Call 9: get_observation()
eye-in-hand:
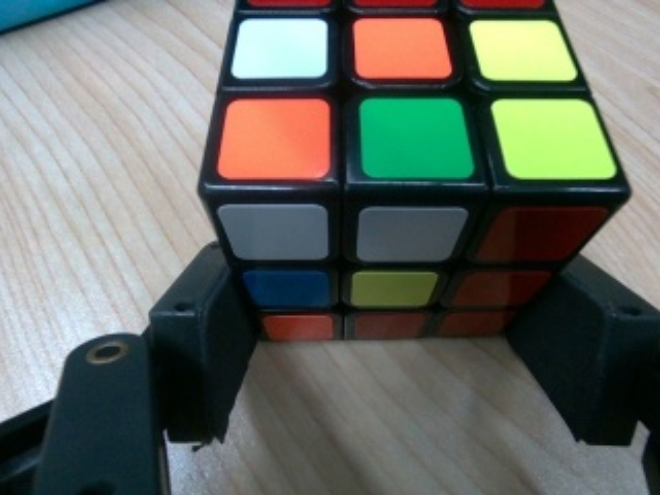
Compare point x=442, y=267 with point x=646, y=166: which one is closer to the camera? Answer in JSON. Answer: {"answer": "point x=442, y=267"}
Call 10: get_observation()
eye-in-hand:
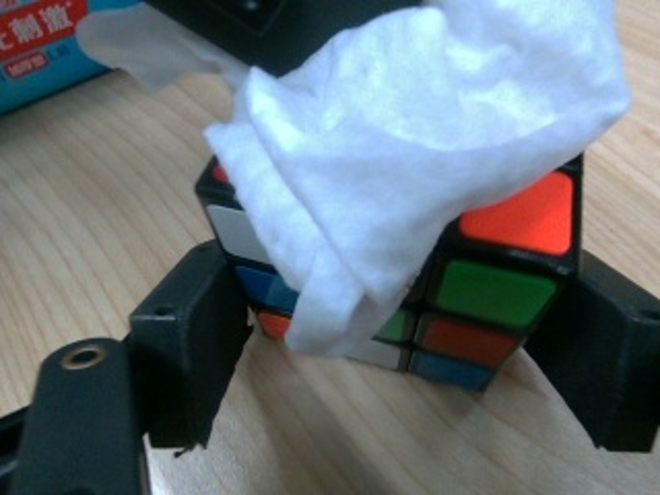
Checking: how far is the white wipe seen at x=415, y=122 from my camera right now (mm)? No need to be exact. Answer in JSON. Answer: {"answer_mm": 51}
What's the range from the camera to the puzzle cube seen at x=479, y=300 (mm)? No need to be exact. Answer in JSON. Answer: {"answer_mm": 65}
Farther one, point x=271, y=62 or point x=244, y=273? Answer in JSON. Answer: {"answer": "point x=244, y=273"}
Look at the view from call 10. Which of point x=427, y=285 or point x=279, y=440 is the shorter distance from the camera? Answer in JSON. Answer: {"answer": "point x=427, y=285"}
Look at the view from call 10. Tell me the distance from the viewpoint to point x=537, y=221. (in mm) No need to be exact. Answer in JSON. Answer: {"answer_mm": 60}
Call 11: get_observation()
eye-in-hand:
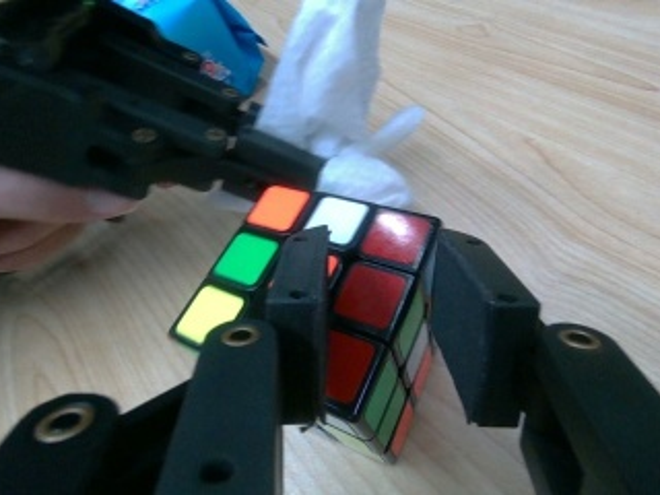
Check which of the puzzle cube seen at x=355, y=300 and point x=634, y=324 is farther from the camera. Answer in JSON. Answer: {"answer": "point x=634, y=324"}
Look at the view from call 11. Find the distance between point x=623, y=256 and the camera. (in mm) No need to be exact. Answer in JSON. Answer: {"answer_mm": 156}
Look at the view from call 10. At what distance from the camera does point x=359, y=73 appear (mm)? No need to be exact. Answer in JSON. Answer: {"answer_mm": 53}
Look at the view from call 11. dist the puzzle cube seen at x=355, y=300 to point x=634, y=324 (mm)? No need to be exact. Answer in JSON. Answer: {"answer_mm": 105}
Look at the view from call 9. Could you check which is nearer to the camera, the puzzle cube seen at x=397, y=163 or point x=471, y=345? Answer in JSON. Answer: {"answer": "puzzle cube seen at x=397, y=163"}
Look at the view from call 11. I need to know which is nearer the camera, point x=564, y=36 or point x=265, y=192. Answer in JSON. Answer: {"answer": "point x=265, y=192"}
